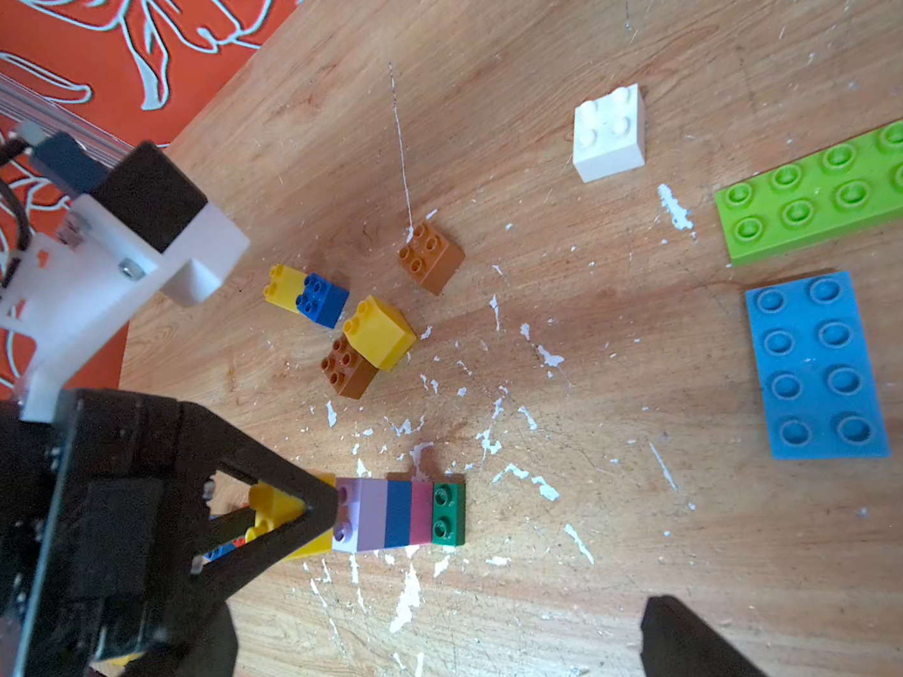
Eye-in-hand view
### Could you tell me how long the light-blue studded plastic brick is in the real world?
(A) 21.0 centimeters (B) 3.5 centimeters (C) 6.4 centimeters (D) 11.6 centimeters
C

